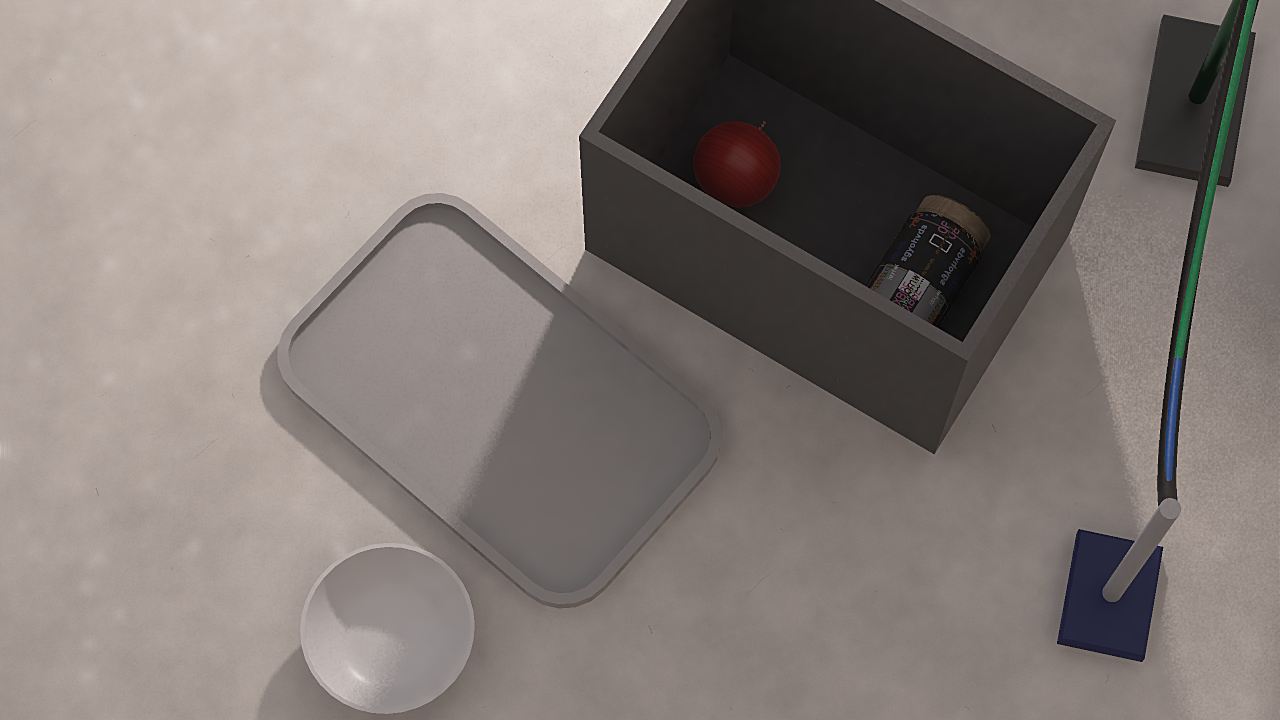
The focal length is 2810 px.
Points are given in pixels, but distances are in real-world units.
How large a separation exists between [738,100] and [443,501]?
38.1cm

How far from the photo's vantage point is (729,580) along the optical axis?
2010 mm

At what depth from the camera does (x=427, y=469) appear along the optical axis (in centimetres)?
203.2

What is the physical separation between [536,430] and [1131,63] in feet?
1.758

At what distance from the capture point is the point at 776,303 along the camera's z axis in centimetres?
194.7

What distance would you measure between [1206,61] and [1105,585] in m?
0.391

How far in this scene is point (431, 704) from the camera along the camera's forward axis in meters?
1.982

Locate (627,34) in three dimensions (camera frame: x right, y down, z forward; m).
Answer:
(-0.010, -0.248, 2.142)

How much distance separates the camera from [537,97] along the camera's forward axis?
2126 mm

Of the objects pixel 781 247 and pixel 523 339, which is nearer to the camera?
pixel 781 247

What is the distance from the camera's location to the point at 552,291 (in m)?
2.074

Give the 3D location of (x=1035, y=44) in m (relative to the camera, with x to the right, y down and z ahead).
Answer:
(0.302, -0.241, 2.139)

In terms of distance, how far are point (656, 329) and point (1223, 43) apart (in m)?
0.457

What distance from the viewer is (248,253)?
6.847 ft

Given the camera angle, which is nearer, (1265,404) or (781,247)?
(781,247)

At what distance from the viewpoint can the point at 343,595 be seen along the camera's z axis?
1994 millimetres

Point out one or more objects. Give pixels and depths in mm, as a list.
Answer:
- bowl (387, 628): 1995 mm
- jar (931, 258): 2017 mm
